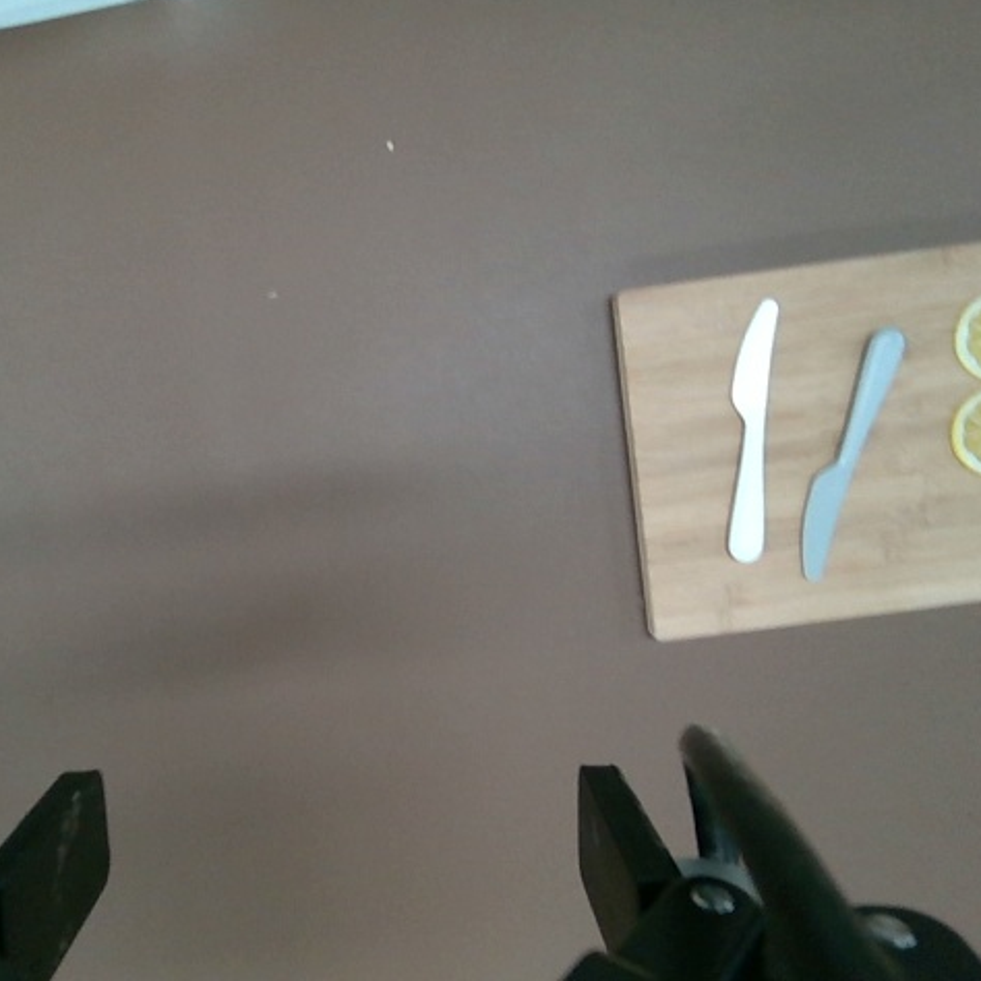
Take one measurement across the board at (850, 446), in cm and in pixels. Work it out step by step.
Actual size: about 24.1 cm
Opposite edges: (828, 263), (872, 614)
Size in pixels = sqrt((872 - 828)^2 + (614 - 263)^2) = 354 px
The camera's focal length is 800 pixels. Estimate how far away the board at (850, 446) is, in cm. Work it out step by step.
Distance = focal length * actual size / size in pixels = 800 * 24.1 / 354 = 54.5 cm
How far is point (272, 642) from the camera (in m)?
0.568
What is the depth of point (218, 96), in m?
0.536
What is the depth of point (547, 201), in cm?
53.8
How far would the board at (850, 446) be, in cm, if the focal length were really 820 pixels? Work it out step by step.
Distance = focal length * actual size / size in pixels = 820 * 24.1 / 354 = 55.8 cm
